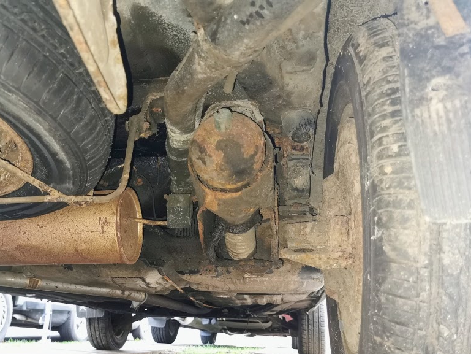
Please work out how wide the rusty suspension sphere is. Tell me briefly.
Approximately 12.2 centimetres.
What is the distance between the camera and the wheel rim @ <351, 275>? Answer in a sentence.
Its depth is about 86.2 centimetres.
